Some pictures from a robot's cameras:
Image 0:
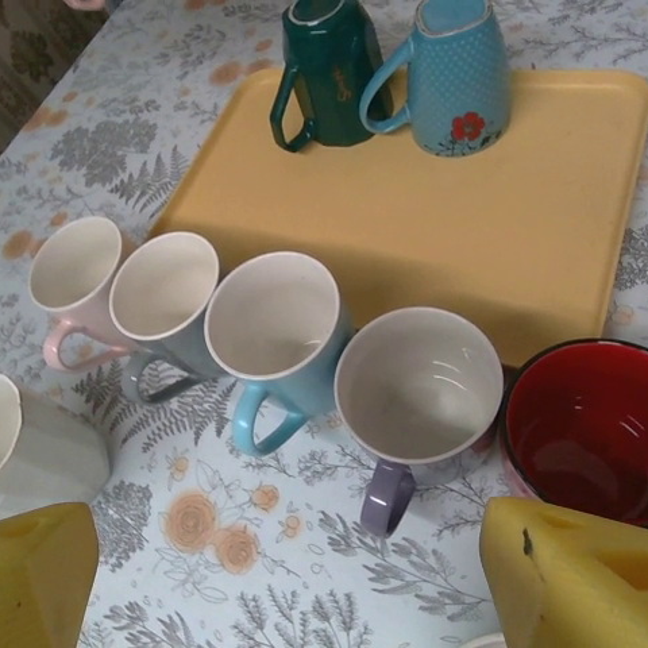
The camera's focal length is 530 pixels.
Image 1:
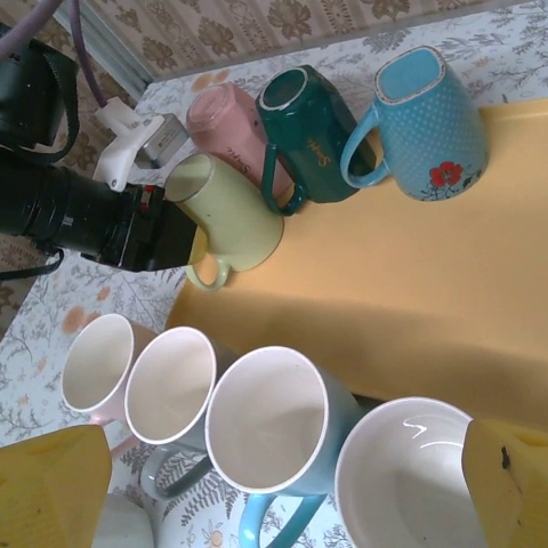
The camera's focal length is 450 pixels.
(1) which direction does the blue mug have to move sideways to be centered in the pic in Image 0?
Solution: left
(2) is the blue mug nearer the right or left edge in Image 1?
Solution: right
